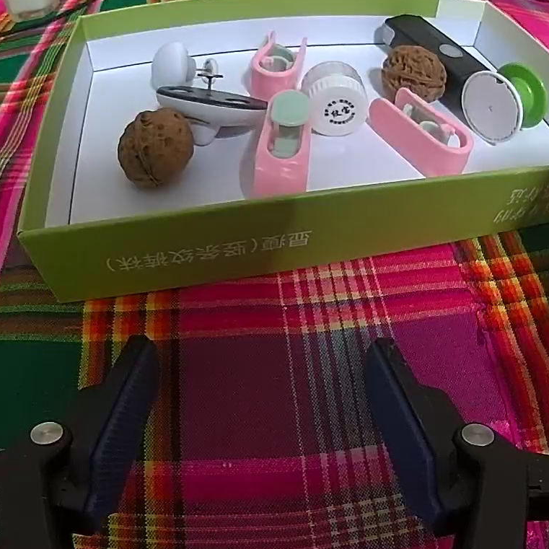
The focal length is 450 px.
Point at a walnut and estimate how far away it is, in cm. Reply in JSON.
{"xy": [154, 146], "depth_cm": 14.8}
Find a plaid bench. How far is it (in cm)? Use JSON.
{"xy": [299, 392], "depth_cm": 11.9}
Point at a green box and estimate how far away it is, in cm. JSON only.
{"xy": [189, 248], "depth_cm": 12.3}
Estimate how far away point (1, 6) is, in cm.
31.9
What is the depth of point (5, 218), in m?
0.156
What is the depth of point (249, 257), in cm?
13.1
